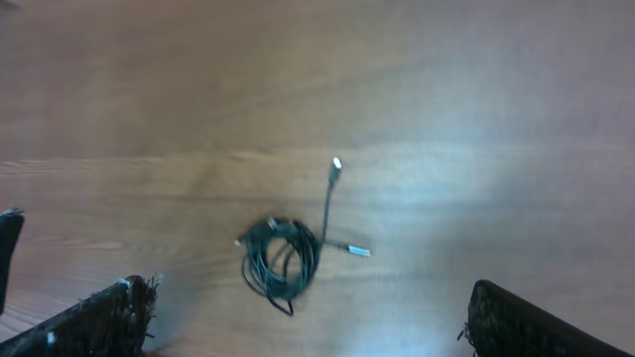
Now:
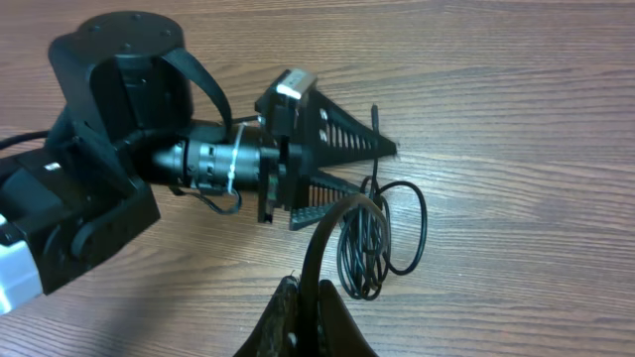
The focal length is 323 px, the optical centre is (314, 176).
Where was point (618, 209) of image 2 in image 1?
[573, 186]
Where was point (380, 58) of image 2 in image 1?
[343, 60]
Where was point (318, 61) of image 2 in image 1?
[290, 71]
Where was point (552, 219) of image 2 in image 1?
[508, 200]
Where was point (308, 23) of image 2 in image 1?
[278, 34]
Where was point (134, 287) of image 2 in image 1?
[166, 278]
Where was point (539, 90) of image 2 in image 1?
[494, 73]
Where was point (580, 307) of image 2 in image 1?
[535, 280]
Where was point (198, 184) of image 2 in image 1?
moved
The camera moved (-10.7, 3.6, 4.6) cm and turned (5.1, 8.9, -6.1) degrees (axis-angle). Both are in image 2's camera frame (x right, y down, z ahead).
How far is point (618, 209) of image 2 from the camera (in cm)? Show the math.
Match in image 1: (573, 186)
Lens distortion: small
Corrected for the turn = (573, 186) rotated by (-5.1, -8.9, 6.1) degrees = (498, 235)
Disparity in x = 498 - 618 = -120 px
Pixels from centre = 498 - 314 = 184 px
Depth = (focal length · move right - pixels from centre · move ahead) / disparity = (323 · (-10.7) - 184 · 4.6) / (-120) = (-3456.1 - 846.4) / (-120) = -4302.5 / (-120) = 35.9 cm
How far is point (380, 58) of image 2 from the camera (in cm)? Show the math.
Match in image 1: (343, 60)
Lens distortion: small
Corrected for the turn = (343, 60) rotated by (-5.1, -8.9, 6.1) degrees = (303, 93)
Disparity in x = 303 - 380 = -77 px
Pixels from centre = 303 - 314 = -11 px
Depth = (focal length · move right - pixels from centre · move ahead) / disparity = (323 · (-10.7) - (-11) · 4.6) / (-77) = (-3456.1 - (-50.6)) / (-77) = -3405.5 / (-77) = 44.2 cm
